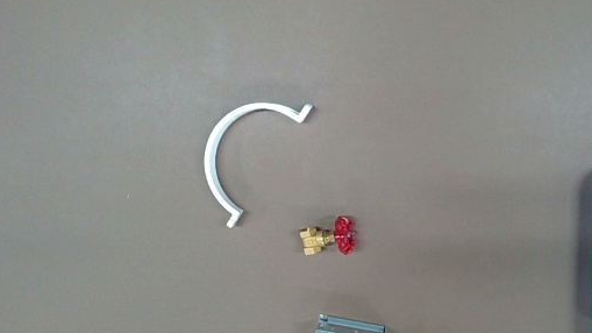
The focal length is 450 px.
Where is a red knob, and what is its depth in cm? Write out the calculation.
Position in the image: (346, 232)
Endpoints: (344, 217), (344, 254)
Span in the image = 254 - 217 = 37 px
True span ≈ 5.0 cm
Depth = focal length × true span / span in the image = 450 × 5.0 / 37 = 60.8 cm
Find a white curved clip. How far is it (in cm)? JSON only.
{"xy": [299, 115], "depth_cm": 59.6}
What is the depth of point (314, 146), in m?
0.625
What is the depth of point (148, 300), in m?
0.656
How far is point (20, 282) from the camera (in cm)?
65.3
